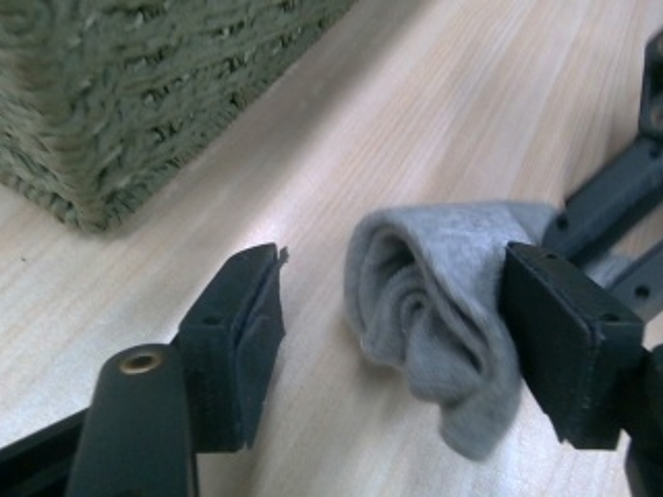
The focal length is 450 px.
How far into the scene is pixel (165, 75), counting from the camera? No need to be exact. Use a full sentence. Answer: The camera sees pixel (165, 75) at a depth of 10 centimeters.
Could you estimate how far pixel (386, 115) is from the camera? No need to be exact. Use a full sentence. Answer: Pixel (386, 115) appears at a camera distance of 17 centimeters.
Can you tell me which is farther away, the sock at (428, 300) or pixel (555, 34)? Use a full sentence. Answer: Between the sock at (428, 300) and pixel (555, 34), the more distant from the lens is pixel (555, 34).
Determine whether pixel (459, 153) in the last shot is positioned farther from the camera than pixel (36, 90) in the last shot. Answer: yes
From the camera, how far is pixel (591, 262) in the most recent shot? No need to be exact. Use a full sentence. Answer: Looking through the camera, pixel (591, 262) in the most recent shot is about 12 centimeters away.
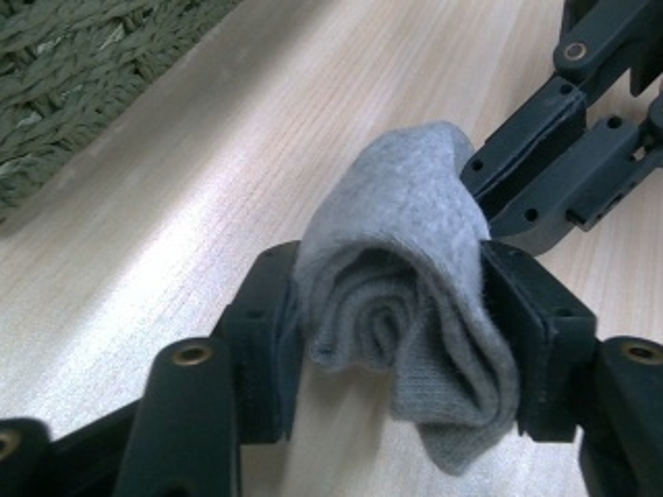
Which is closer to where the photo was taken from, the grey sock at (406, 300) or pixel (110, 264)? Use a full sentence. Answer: Comparing how far the grey sock at (406, 300) and pixel (110, 264) are from the camera, the nearer is the grey sock at (406, 300).
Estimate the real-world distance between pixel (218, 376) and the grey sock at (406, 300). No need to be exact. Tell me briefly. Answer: Straight-line distance, pixel (218, 376) to the grey sock at (406, 300): 4 centimeters.
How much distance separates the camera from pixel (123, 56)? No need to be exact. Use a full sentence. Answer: The camera's distance to pixel (123, 56) comes out to 11 centimeters.
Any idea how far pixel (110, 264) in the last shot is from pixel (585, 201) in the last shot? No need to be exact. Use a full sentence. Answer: From pixel (110, 264) in the last shot to pixel (585, 201) in the last shot it is 11 centimeters.
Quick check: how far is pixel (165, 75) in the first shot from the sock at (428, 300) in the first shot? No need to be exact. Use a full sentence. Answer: Pixel (165, 75) in the first shot and the sock at (428, 300) in the first shot sit about 8 centimeters from each other.
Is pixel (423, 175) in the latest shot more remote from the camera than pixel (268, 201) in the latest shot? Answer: no
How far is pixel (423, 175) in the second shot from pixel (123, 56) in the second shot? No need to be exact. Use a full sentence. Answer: A straight line from pixel (423, 175) in the second shot to pixel (123, 56) in the second shot would be 8 centimeters long.
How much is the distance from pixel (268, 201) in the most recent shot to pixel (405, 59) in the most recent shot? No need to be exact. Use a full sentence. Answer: As the crow flies, pixel (268, 201) in the most recent shot to pixel (405, 59) in the most recent shot is 9 centimeters.
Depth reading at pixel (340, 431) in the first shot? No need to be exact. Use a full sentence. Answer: Looking through the camera, pixel (340, 431) in the first shot is about 11 centimeters away.
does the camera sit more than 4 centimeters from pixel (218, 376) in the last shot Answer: yes
